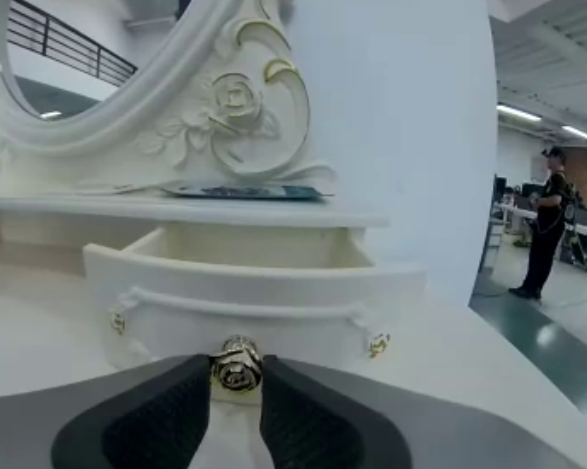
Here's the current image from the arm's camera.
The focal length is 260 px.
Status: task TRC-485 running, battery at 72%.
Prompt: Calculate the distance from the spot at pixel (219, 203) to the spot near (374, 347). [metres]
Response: 0.133 m

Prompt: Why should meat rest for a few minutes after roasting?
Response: Resting helps the meat keep its juices when it is cut.

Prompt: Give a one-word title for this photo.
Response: Vanity

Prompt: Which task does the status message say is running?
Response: The task that is running is TRC-485.

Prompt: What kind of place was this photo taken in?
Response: It looks like a large indoor workspace with white walls and bright ceiling lights.

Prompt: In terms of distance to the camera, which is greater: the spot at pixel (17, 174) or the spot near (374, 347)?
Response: The spot at pixel (17, 174)

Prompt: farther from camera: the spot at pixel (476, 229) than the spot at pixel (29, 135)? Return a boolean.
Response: True

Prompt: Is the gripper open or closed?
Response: The gripper is mostly closed, with its two fingers on either side of a shiny knob.

